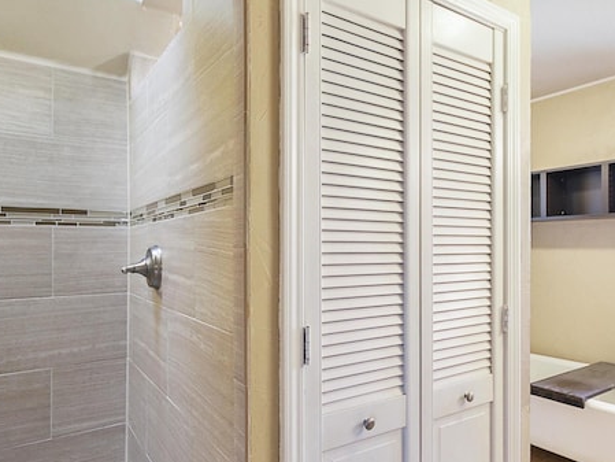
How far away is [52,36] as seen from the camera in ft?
6.85

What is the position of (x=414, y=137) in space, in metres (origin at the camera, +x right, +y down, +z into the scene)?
(0.31, -0.27, 1.36)

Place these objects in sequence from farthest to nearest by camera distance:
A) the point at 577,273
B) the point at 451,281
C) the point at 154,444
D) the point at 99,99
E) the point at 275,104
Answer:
1. the point at 577,273
2. the point at 99,99
3. the point at 154,444
4. the point at 451,281
5. the point at 275,104

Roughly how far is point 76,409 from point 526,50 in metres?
2.40

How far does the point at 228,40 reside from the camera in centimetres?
125

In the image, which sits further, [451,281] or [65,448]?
[65,448]

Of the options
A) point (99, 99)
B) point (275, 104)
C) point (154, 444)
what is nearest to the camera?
point (275, 104)

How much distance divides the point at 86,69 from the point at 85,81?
55 mm

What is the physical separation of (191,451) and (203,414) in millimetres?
193

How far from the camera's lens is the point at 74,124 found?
2283mm

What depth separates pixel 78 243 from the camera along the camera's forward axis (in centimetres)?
229

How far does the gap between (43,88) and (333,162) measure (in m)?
1.62

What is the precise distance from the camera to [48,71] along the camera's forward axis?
2226mm

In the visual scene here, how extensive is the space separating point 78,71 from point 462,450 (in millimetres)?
2202

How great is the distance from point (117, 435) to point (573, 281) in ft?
9.97

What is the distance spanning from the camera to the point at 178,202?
164 cm

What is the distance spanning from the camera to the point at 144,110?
2.13 meters

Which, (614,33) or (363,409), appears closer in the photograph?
(363,409)

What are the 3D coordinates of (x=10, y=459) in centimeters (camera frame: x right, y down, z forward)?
(-123, 96, 217)

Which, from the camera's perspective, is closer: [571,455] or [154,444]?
[154,444]

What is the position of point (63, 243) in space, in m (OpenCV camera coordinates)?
(-1.07, 0.05, 2.26)

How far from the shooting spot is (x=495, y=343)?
5.11ft

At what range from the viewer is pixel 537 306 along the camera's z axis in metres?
3.60
